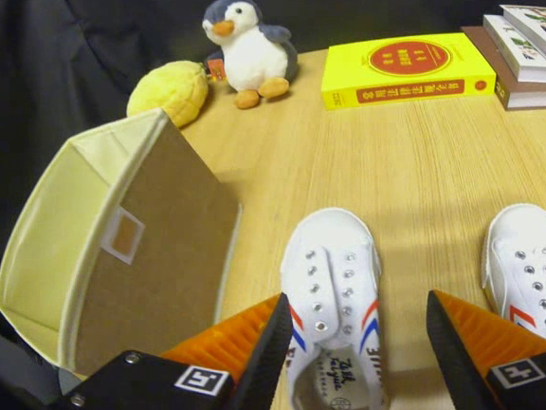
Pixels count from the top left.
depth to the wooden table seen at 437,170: 309 mm
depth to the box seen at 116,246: 212 mm
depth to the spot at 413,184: 310 mm
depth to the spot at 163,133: 267 mm
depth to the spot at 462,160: 301 mm
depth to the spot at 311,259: 244 mm
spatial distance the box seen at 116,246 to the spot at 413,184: 294 mm
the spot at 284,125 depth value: 468 mm
